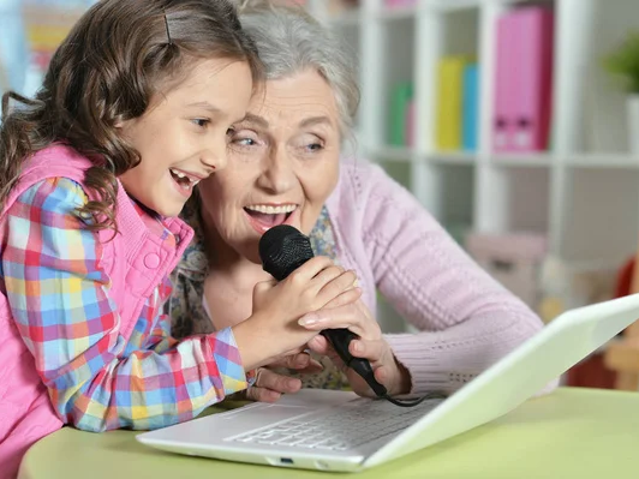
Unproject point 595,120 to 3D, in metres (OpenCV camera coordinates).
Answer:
(0.85, -0.37, 3.13)

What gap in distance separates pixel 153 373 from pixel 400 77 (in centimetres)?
335

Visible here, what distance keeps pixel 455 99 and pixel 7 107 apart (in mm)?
2661

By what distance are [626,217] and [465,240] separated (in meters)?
0.60

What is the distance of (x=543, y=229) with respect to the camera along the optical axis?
3.70 m

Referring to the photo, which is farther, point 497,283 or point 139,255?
point 497,283

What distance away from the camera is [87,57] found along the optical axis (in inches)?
44.8

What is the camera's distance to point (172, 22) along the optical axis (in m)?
1.15

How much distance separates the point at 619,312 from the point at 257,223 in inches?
22.8

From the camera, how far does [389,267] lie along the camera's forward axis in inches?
62.9

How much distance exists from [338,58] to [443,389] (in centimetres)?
49

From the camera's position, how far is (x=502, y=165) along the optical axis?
3.58 m

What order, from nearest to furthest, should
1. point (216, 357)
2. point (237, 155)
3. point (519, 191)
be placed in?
point (216, 357)
point (237, 155)
point (519, 191)

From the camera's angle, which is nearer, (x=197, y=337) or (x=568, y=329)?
(x=568, y=329)

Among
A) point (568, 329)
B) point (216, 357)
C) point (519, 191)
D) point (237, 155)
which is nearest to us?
point (568, 329)

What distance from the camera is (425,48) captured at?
383 cm

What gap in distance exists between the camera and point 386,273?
5.26 feet

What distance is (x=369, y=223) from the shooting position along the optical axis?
1.62m

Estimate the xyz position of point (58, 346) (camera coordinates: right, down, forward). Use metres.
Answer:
(-0.26, 0.11, 1.03)

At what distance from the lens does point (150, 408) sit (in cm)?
108

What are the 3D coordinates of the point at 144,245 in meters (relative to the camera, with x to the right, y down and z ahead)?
(-0.19, 0.01, 1.11)

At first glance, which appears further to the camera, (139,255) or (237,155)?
(237,155)

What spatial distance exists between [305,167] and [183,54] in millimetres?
323
